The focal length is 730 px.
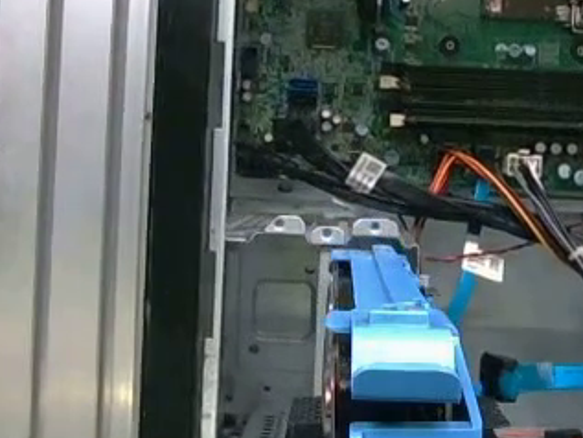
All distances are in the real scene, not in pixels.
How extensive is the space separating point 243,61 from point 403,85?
91mm

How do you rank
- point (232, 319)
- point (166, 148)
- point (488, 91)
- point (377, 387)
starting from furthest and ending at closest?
1. point (232, 319)
2. point (488, 91)
3. point (166, 148)
4. point (377, 387)

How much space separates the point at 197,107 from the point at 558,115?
8.86 inches

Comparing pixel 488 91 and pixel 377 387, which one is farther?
pixel 488 91

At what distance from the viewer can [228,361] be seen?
436 mm

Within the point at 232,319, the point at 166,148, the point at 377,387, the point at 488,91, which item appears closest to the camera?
the point at 377,387

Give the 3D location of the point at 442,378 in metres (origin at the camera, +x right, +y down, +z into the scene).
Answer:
(0.025, 0.026, 0.121)

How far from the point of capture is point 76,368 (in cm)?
45.0

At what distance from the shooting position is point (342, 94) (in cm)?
40.8

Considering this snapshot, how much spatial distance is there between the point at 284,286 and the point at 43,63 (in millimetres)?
196

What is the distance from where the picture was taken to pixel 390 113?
392 mm

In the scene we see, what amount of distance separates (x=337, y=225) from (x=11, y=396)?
0.227m

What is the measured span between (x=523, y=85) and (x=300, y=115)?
12.5cm

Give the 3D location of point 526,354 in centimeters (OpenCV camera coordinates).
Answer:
(13.6, 7.8, 42.2)

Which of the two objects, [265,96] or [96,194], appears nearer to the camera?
[265,96]

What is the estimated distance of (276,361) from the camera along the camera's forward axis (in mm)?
435

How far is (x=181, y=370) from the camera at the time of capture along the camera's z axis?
0.259 m

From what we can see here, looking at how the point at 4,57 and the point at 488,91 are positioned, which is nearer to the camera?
the point at 488,91

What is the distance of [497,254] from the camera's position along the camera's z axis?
36.7 cm

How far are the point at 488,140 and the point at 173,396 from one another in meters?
0.226

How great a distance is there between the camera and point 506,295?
417 millimetres

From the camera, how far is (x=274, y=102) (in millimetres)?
411

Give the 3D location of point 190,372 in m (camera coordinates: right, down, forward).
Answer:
(-0.034, 0.052, 0.258)
